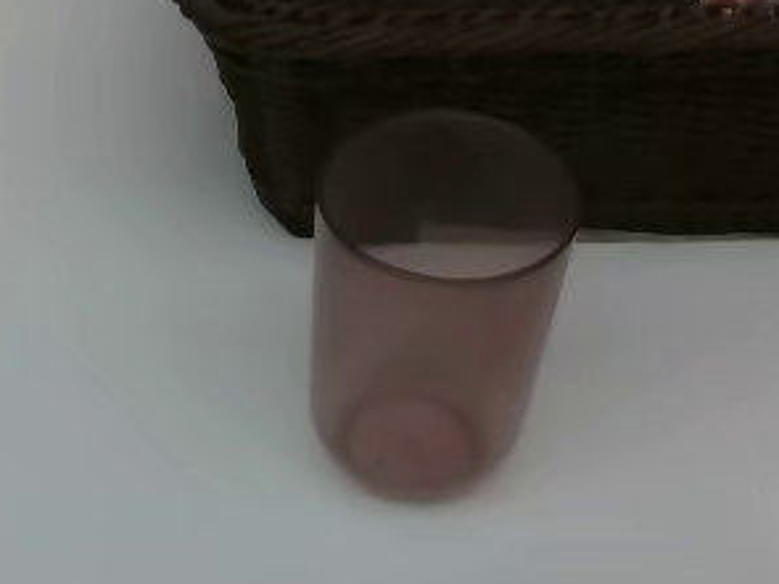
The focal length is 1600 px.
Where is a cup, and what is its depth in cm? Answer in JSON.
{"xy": [437, 302], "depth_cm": 39.8}
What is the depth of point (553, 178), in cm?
41.8
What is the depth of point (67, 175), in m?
0.563
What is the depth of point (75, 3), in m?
0.627
